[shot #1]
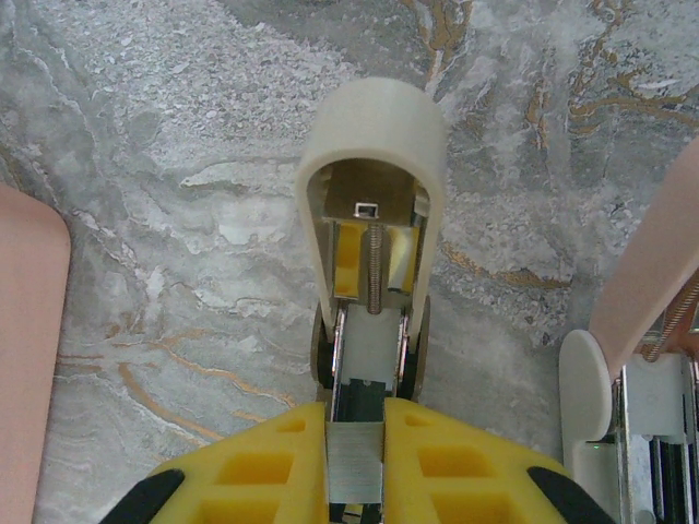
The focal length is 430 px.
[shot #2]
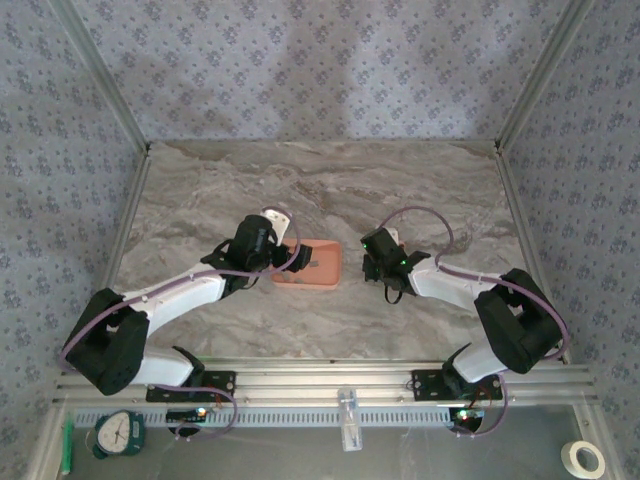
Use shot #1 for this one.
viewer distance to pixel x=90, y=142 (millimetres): 142
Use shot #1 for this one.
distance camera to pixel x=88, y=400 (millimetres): 132
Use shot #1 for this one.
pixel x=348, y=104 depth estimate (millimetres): 58
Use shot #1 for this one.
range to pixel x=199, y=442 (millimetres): 126
